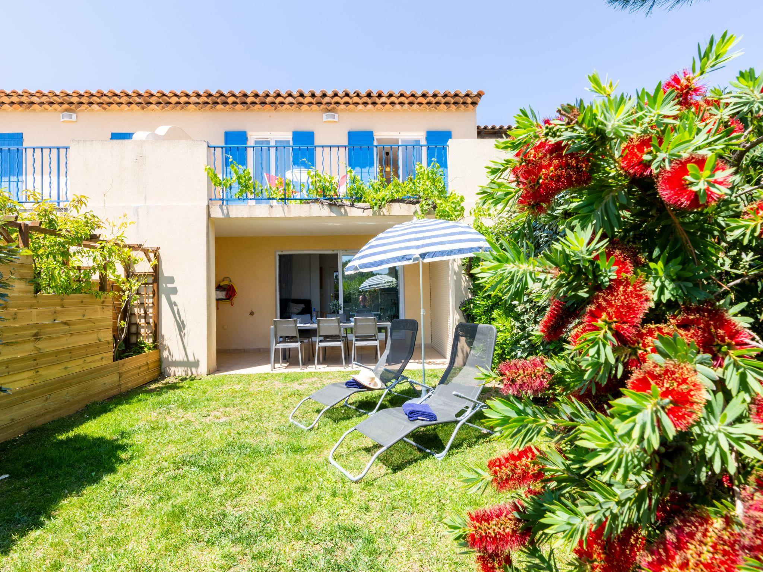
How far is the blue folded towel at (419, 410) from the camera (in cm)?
388.7
